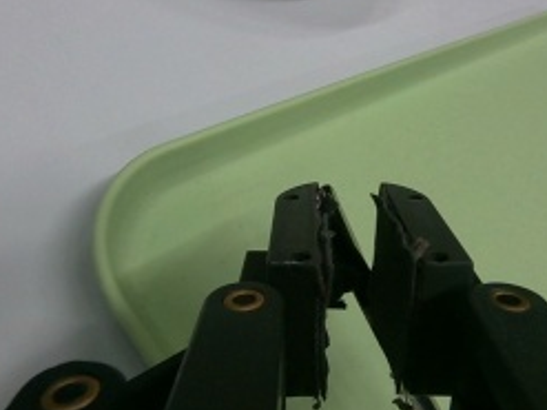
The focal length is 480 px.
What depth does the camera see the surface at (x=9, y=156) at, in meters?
About 0.138 m
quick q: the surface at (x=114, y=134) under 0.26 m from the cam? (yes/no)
Yes
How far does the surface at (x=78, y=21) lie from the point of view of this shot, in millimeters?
About 176 mm
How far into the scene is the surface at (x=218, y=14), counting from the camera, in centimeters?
About 20.6 cm
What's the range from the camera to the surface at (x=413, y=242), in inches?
About 3.2 in
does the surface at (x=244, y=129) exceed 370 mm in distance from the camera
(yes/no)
No
